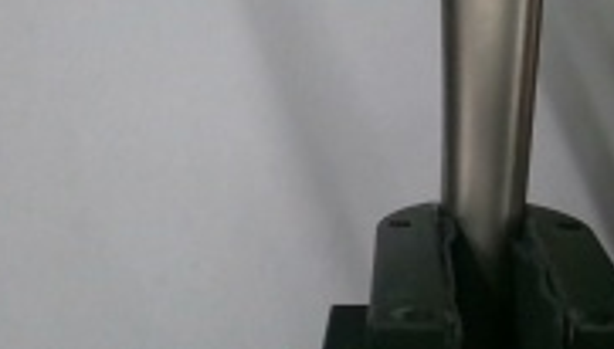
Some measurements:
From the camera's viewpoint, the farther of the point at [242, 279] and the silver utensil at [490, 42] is the point at [242, 279].
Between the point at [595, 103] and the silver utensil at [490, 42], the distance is 8.3 centimeters.
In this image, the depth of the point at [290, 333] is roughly 14.6 centimeters.
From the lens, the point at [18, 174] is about 15.6 centimeters away.
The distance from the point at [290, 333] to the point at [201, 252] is 2.4 centimeters.
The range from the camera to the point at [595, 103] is 15.1 centimeters.
